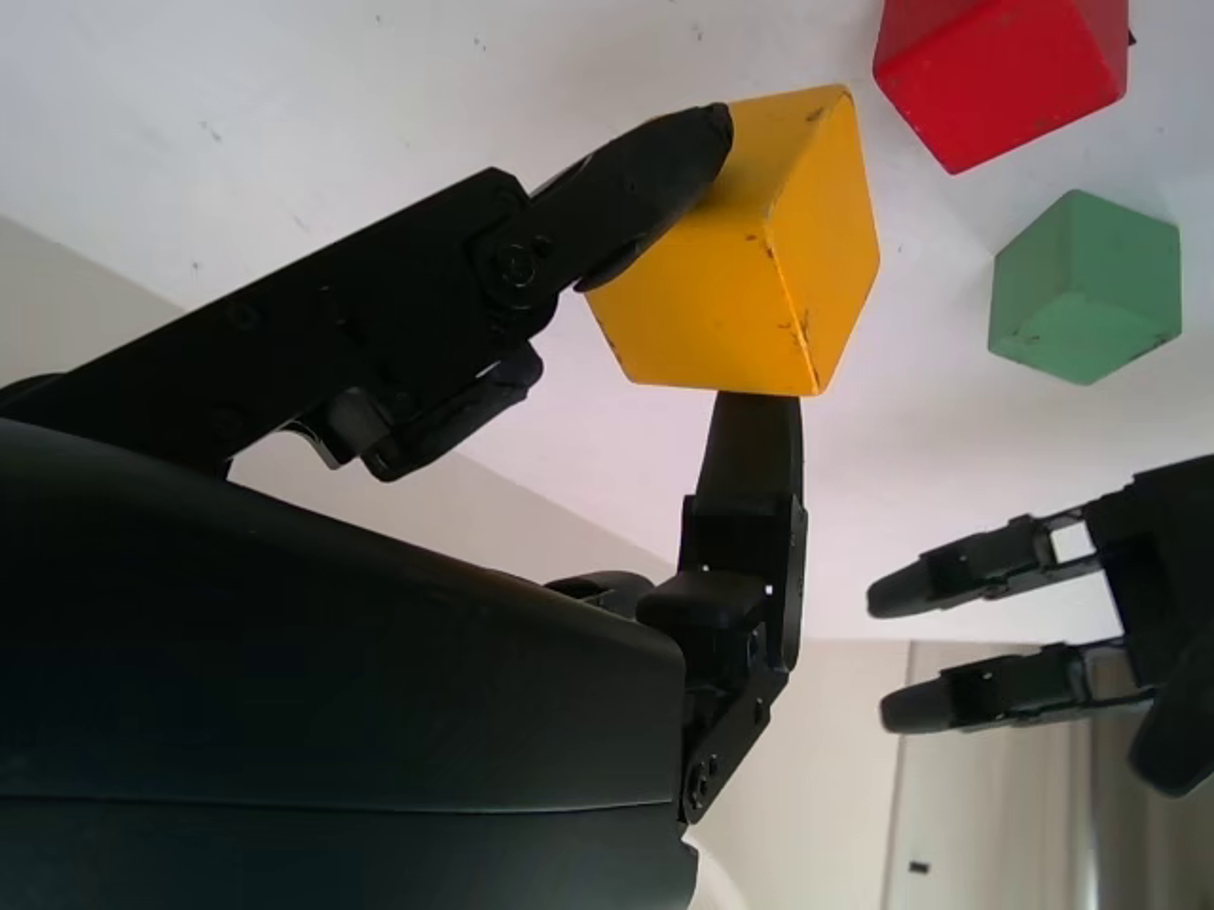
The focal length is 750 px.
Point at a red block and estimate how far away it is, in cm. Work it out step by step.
Location: (998, 74)
Edges: (881, 87), (1125, 87)
Apparent size = 1125 - 881 = 244 px
True size: about 6.2 cm
Depth = focal length * true size / apparent size = 750 * 6.2 / 244 = 19.1 cm
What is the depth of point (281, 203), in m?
0.407
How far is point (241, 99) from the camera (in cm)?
34.2
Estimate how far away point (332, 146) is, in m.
0.358
